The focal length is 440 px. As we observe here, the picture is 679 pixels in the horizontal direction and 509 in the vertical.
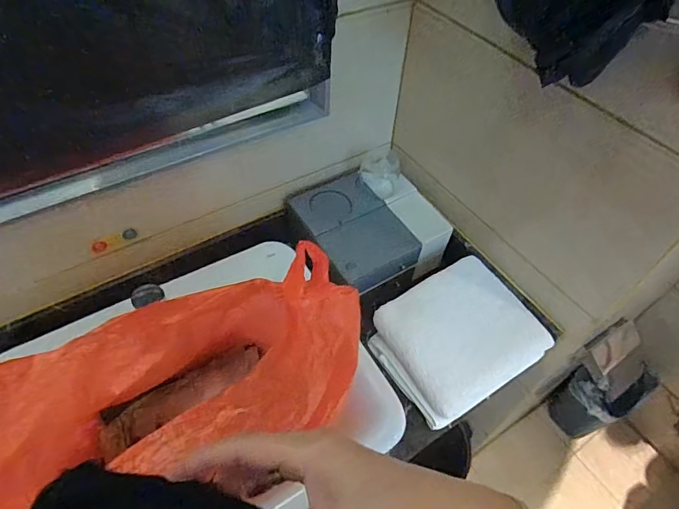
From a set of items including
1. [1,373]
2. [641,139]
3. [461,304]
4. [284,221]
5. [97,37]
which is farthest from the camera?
[284,221]

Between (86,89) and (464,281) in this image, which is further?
(464,281)

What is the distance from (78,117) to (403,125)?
579 millimetres

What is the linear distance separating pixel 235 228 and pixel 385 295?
13.31 inches

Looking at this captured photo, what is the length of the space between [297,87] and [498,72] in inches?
12.74

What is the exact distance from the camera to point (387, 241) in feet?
2.805

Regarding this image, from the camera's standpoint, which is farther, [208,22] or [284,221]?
[284,221]

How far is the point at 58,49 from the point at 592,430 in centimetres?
166.9

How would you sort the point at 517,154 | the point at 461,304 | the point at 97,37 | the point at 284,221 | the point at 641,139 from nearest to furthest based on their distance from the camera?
1. the point at 641,139
2. the point at 97,37
3. the point at 517,154
4. the point at 461,304
5. the point at 284,221

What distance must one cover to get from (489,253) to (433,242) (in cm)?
11.2

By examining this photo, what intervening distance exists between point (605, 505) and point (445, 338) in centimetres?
100.4

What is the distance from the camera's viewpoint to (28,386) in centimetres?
48.4

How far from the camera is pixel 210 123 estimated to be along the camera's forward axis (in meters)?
0.746

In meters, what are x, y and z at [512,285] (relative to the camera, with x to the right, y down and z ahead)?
(0.329, 0.059, 0.835)

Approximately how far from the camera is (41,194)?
0.666 meters

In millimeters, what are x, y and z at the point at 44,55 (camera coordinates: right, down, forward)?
(-391, -264, 599)

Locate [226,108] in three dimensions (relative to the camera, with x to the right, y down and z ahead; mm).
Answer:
(-185, -240, 733)

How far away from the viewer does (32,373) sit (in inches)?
19.41

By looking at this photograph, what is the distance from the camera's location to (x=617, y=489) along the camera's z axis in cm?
131.9

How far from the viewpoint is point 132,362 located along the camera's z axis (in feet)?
1.899

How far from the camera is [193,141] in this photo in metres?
0.756

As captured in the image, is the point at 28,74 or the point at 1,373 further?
the point at 28,74

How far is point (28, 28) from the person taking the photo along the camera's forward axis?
57.3 centimetres
